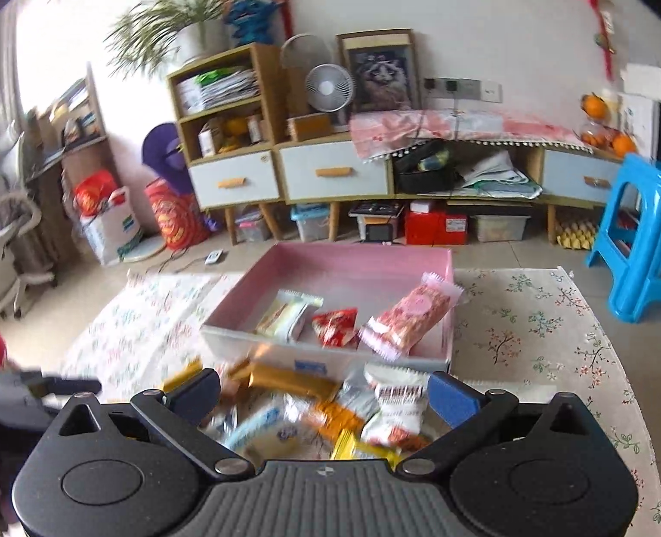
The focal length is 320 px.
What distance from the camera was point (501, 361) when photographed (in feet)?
0.92

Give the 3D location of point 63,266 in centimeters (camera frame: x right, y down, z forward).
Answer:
(-190.0, -6.7, 169.4)

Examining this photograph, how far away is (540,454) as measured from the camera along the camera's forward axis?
0.153 ft

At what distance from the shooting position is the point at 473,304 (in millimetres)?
359

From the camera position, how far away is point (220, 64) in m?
0.96

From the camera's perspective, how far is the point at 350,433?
227 millimetres

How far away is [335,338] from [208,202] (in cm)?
110.5

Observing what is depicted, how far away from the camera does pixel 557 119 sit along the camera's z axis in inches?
37.90

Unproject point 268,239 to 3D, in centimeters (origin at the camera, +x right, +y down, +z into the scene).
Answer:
(-26.4, -12.6, 134.8)

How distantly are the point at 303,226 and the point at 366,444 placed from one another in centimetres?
109.1

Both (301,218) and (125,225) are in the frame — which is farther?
(125,225)

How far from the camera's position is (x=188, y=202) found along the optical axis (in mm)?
1362

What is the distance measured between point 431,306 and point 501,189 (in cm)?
88.2

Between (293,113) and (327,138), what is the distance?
0.20 m

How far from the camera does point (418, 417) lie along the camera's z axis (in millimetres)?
203

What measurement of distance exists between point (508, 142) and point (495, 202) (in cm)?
21.8

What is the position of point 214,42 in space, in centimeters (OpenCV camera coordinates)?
(-43.2, -87.1, 93.2)

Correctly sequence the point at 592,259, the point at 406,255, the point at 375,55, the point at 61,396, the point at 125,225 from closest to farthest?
the point at 61,396 → the point at 406,255 → the point at 592,259 → the point at 375,55 → the point at 125,225

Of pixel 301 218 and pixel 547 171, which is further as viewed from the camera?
pixel 301 218

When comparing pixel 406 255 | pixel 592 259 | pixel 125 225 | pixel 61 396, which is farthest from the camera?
pixel 125 225

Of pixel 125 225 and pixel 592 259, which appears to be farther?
pixel 125 225

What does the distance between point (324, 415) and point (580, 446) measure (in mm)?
223

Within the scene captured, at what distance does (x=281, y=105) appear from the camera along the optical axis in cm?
108.1
